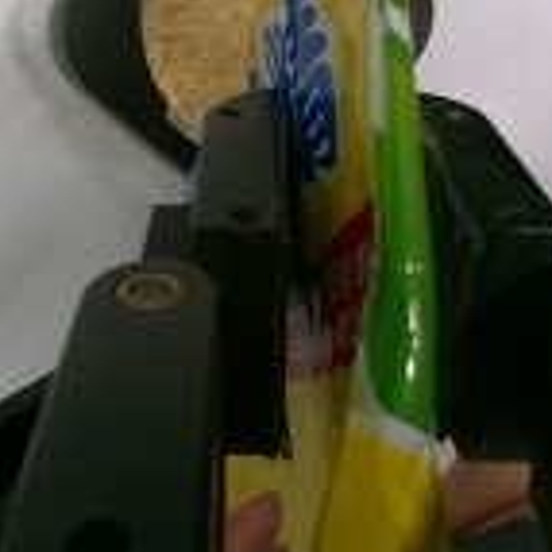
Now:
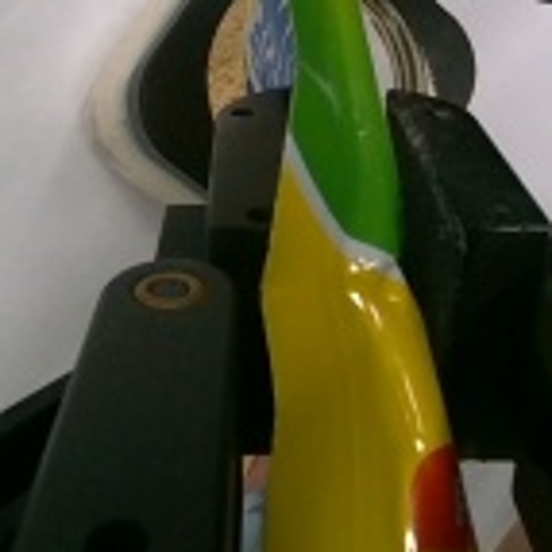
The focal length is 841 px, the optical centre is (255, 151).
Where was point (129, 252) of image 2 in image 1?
[57, 178]
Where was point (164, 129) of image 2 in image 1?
[93, 50]
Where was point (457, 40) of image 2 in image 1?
out of view
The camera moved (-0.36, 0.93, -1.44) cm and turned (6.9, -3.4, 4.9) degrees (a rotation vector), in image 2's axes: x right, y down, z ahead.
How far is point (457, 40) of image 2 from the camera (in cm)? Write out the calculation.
In image 1: out of view, so can't triangulate
Estimated depth ≈ 21.5 cm
